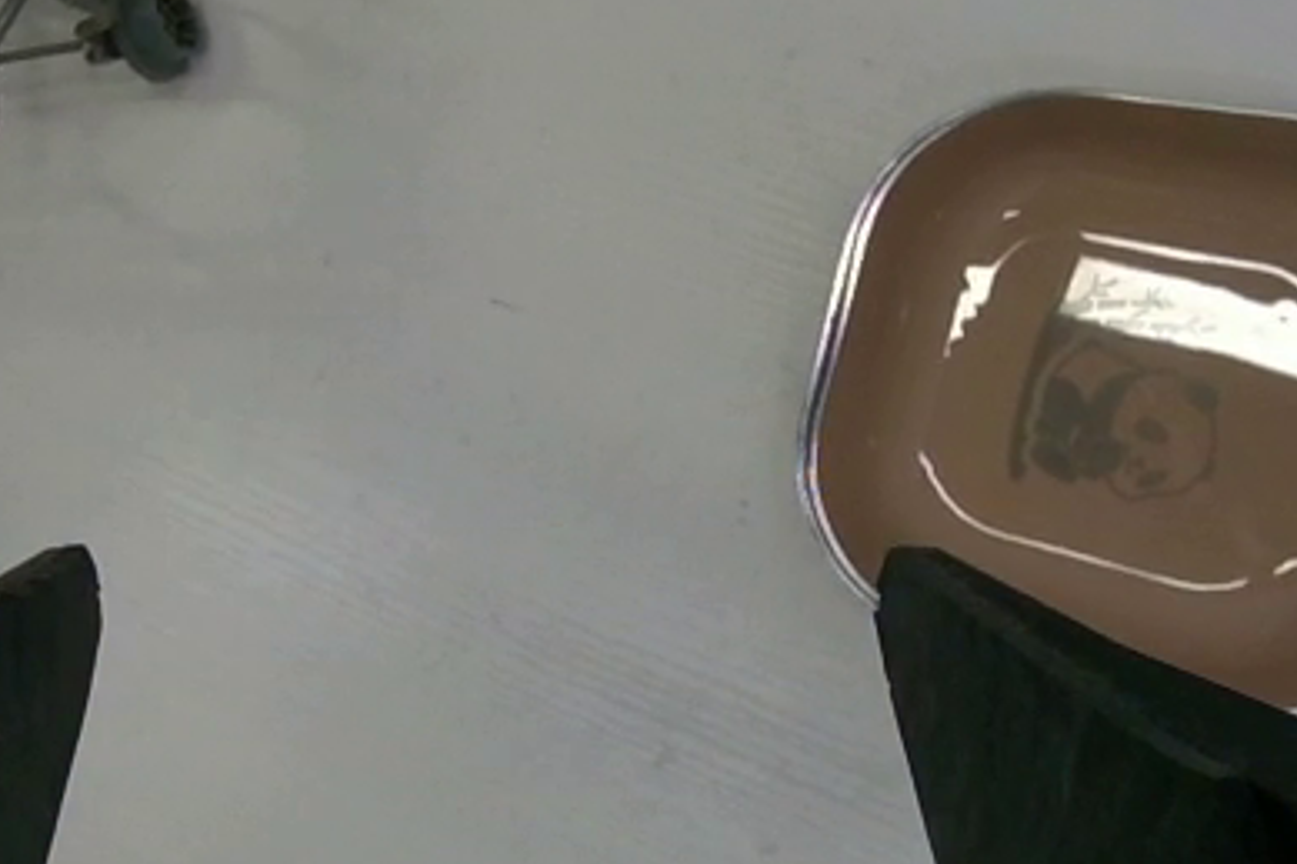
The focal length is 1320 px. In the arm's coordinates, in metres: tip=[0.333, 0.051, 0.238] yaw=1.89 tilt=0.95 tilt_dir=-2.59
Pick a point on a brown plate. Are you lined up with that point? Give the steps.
Brown plate: pixel (1151, 385)
Where the gripper would land if it went straight down: (746, 509)
Error right in the image ≈ 0.108 m
Error up in the image ≈ 0.033 m
Image right, in the arm's axes = (cos(yaw), sin(yaw)) = (cos(1.89), sin(1.89)) = (-0.314, 0.949)
Image up, in the arm's axes = (-sin(yaw), cos(yaw)) = (-0.949, -0.314)
Move = error right * image right + error up * image up = 0.108 * (-0.314, 0.949) + 0.033 * (-0.949, -0.314) = (-0.065, 0.092) m
New position = tip + move = (0.333, 0.051) + (-0.065, 0.092) = (0.268, 0.143) m
Length of the move = sqrt((-0.065)^2 + 0.092^2) = 0.113 m
Lined up (within 0.02 m)? 0.113 >= 0.02, so no
